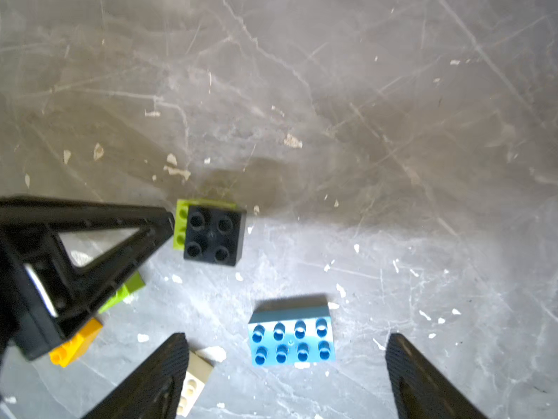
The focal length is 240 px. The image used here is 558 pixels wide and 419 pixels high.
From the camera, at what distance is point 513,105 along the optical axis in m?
0.180

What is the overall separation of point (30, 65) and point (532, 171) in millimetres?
425

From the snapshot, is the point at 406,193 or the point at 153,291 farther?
the point at 153,291

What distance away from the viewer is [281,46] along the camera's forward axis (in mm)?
194

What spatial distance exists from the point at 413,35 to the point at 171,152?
8.43 inches

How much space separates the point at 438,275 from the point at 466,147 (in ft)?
0.315

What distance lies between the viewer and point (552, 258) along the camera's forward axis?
0.595 ft

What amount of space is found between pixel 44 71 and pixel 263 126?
0.200 m

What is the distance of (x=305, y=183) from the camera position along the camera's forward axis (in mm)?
196

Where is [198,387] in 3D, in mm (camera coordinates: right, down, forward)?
(-65, 135, 194)

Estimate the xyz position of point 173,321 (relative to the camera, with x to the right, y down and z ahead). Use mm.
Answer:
(-92, 92, 210)

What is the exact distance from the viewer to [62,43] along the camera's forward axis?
8.27 inches

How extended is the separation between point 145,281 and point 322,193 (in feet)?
0.554

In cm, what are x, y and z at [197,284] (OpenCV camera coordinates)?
(-7.0, 6.1, 20.7)

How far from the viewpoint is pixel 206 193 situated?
0.668 feet

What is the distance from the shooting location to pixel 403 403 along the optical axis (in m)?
0.082

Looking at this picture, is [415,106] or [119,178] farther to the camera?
[119,178]

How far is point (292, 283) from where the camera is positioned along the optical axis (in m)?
0.200

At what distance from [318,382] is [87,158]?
0.882 ft

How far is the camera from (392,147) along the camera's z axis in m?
0.189
